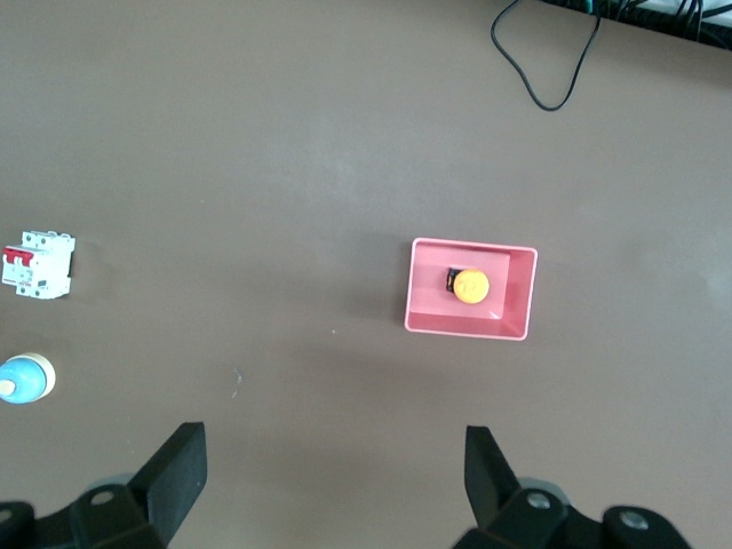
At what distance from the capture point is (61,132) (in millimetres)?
553

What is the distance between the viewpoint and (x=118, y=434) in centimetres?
59.8

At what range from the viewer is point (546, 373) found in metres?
0.595

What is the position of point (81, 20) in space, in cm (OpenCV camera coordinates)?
(-35.2, -31.4, 53.8)

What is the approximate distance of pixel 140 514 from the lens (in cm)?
10.6

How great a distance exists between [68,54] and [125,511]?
634mm

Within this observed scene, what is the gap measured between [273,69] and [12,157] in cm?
35.1

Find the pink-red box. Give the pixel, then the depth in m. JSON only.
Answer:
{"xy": [468, 325], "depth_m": 0.554}

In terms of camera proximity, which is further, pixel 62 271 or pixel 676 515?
pixel 676 515

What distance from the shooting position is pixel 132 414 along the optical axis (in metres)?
0.596

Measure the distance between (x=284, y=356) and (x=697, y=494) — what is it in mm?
607

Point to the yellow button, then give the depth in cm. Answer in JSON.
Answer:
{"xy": [470, 287], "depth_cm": 50.0}

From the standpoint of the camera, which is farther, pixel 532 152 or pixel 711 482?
pixel 711 482

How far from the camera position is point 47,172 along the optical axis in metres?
0.558

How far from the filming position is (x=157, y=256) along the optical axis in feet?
1.876

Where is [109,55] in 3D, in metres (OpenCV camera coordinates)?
(-0.322, -0.274, 0.543)

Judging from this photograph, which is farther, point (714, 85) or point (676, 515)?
point (676, 515)

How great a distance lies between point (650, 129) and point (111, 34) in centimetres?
68.6

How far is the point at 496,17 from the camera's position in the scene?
21.28 inches
